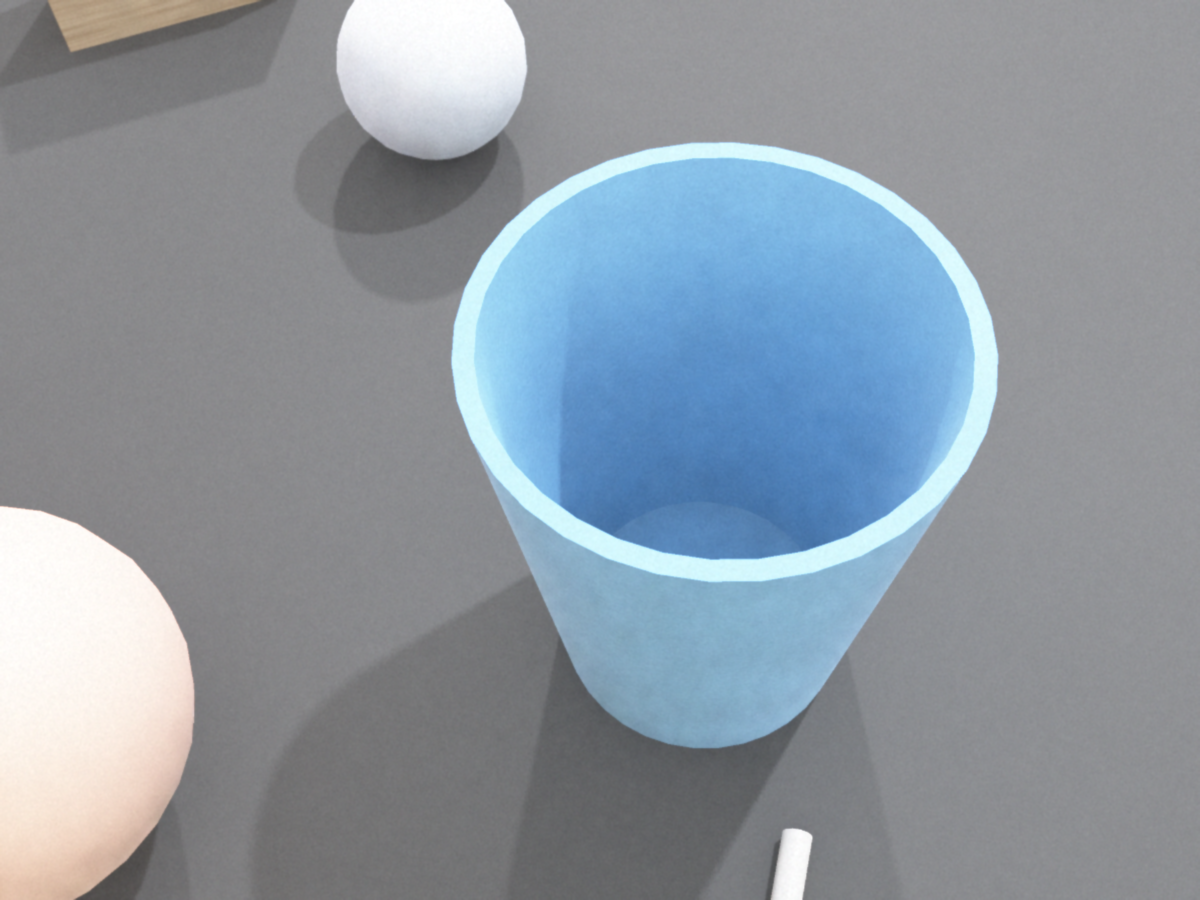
Going by depth from the camera, is point column 24, row 865 the nearer one relative to the ball at column 431, row 72?
Yes
How far apart are the ball at column 431, row 72 and point column 268, row 206 in real space, point to point (centimeters)? Number only.
5.5
Is the cup at column 720, row 419 more remote from the camera than point column 724, row 649?
Yes
Along the viewing direction, how far away is point column 820, row 430 (centimeters)? Number only.
24.5
Which is farther from the spot the photo was taken from, point column 1000, row 329 or point column 826, row 780?
point column 1000, row 329
How far is point column 109, row 153 from where the picture was taken (centimeters)? Number only.
33.6
Estimate the camera's range to point column 268, row 206. In centimeters, please. Number only.
32.5
